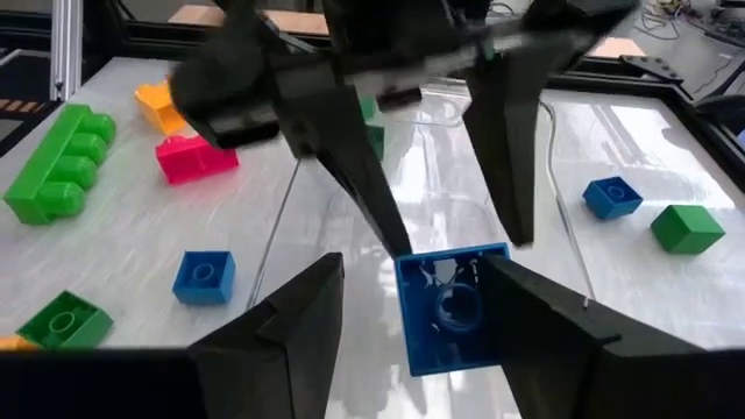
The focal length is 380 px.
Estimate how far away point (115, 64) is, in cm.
48.3
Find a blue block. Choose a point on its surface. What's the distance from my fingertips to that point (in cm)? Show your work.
Where the fingertips would meet: at (411, 275), depth ≈ 10.9 cm
Blue block: at (448, 347), depth ≈ 10.2 cm
Ahead = object depth − fingertip depth = 10.2 − 10.9 = -0.7 cm
Right of the fingertips ≈ 1.0 cm
Down from the fingertips ≈ 1.8 cm
Straight-line distance = √(ahead² + right² + down²) = √((-0.7)² + 1.0² + 1.8²) = 2.2 cm
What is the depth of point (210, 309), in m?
0.261
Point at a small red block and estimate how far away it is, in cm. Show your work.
Pixel: (190, 158)
Edge pixels: (191, 137), (203, 178)
Span in the image = √((203 − 191)² + (178 − 137)²) = 43 px
Physical span ≈ 3.7 cm
Distance from the camera = focal length × physical span ÷ span in the image = 380 × 3.7 ÷ 43 = 32.7 cm
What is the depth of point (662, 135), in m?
0.437
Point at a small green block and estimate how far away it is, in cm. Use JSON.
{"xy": [71, 325], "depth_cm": 22.4}
